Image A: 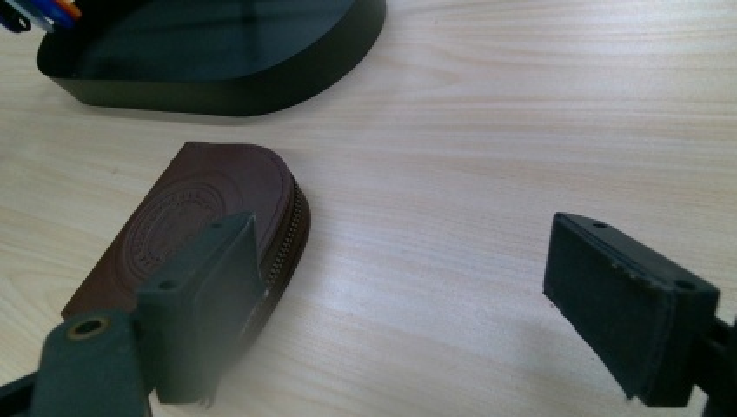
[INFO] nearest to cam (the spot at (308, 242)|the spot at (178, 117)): the spot at (308, 242)
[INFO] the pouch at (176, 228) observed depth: 16.6 centimeters
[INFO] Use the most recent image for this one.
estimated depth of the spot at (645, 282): 6.5 centimeters
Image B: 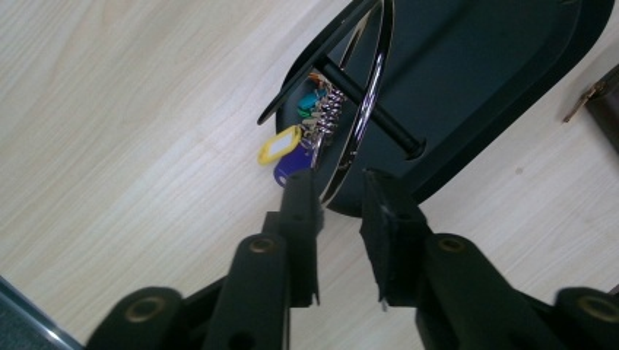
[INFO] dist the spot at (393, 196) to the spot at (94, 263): 30.2 centimeters
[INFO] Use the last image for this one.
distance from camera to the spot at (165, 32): 25.8 centimeters
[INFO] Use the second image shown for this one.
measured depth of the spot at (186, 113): 26.8 centimeters
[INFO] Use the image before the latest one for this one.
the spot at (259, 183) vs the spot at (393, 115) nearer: the spot at (259, 183)
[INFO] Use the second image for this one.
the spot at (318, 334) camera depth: 29.9 centimeters
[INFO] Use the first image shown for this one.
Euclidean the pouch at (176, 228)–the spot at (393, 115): 11.9 centimeters
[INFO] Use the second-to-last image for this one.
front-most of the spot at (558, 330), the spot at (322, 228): the spot at (558, 330)
